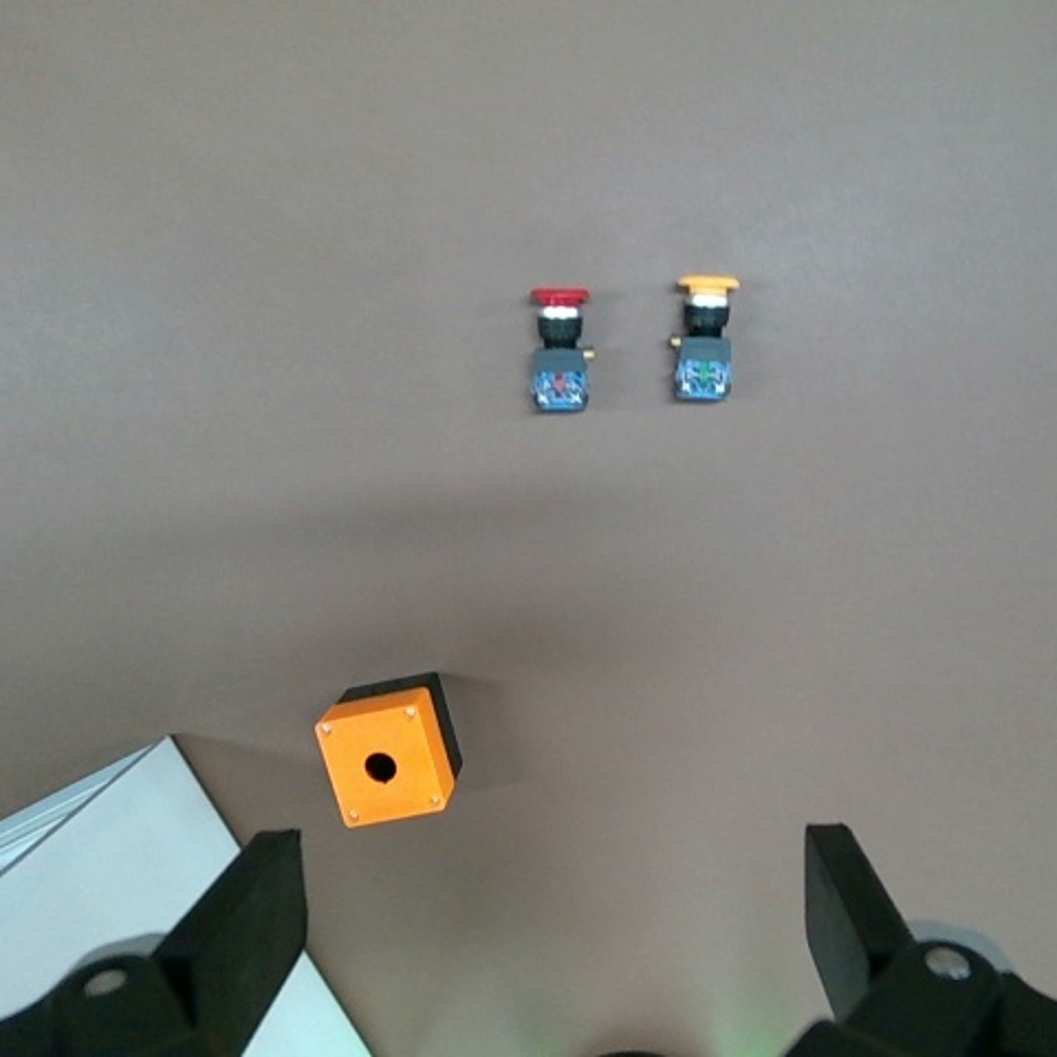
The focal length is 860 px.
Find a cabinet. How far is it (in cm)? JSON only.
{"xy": [388, 752], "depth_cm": 55.9}
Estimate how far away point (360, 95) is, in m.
0.537
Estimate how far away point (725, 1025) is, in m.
0.670
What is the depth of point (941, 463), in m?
0.574
